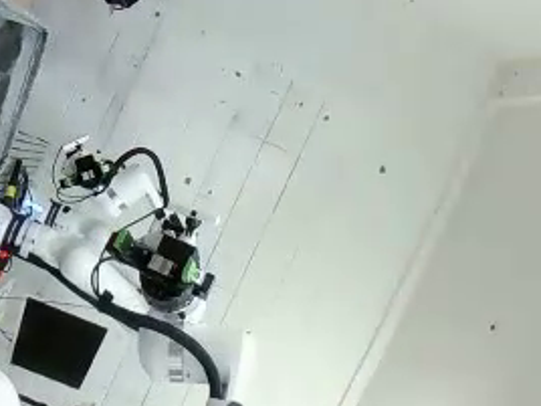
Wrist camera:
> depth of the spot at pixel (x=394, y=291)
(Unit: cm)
Roughly 400.4 cm from the viewpoint.
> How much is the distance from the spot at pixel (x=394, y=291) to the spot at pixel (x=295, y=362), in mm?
Approximately 671 mm.
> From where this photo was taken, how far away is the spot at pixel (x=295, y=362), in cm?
It's about 393.8 cm away.
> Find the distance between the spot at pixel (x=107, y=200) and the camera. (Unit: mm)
It's 2113 mm away.
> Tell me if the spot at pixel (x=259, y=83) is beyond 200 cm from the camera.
Yes.
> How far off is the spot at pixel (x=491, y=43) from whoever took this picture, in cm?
Looks like 382.5 cm.
